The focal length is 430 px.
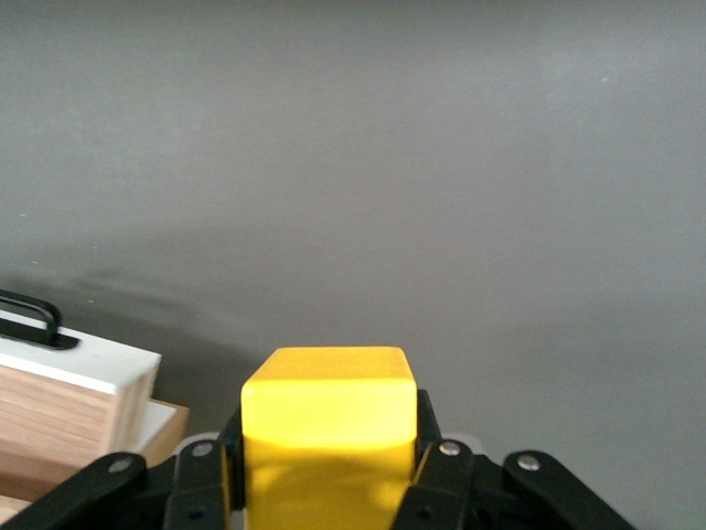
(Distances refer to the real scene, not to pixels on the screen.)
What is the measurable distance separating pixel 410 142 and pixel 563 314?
0.288m

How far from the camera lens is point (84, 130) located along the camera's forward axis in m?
0.499

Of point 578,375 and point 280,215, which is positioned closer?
point 280,215

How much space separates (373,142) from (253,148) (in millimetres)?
142

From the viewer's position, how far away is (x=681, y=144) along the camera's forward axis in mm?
507

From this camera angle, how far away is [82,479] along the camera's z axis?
10.3 centimetres

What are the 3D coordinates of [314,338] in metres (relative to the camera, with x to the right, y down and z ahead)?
(-0.052, 0.091, 0.540)

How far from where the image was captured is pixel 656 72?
0.494 metres

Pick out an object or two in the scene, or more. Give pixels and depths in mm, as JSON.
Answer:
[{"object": "block", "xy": [328, 425], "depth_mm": 117}]

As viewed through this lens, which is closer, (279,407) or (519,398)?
(279,407)

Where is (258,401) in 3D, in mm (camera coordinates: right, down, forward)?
(-27, 37, 118)

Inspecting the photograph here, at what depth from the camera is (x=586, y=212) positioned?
0.518 metres

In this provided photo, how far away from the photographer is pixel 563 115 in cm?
50.0

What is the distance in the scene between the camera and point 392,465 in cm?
11.7

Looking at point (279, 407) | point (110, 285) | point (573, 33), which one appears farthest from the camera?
point (110, 285)

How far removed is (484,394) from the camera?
1.819 feet

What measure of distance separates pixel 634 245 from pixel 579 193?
0.322 feet
